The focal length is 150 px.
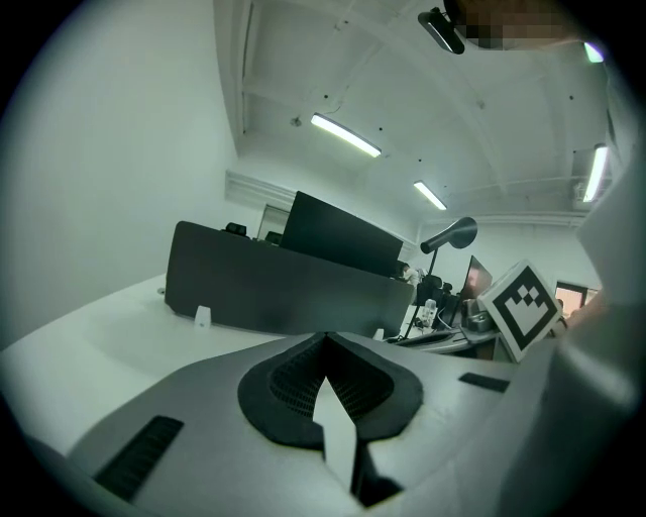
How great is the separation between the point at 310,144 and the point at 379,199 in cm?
213.8

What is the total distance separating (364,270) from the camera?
0.690 m

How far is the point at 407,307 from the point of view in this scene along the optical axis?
1.895ft

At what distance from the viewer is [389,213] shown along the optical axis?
3831mm

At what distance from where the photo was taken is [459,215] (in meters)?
3.269

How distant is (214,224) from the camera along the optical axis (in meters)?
2.492

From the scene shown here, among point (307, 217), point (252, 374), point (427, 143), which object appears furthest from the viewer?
point (427, 143)

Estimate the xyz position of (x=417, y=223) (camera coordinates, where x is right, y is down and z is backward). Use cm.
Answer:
(286.6, -103.6, -421.4)

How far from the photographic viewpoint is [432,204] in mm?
3644

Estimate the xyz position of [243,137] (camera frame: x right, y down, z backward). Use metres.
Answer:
(-1.736, -2.577, -2.551)

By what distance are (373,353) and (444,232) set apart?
0.625 m

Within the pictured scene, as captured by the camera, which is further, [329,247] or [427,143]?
[427,143]

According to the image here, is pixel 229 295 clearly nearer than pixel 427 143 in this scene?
Yes

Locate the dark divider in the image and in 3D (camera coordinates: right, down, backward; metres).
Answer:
(284, 293), at (-0.107, 0.097, -0.393)

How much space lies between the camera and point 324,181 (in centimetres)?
320.8

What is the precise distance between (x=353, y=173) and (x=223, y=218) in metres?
3.160

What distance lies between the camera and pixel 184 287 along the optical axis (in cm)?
29.7

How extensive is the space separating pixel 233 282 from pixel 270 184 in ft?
9.423
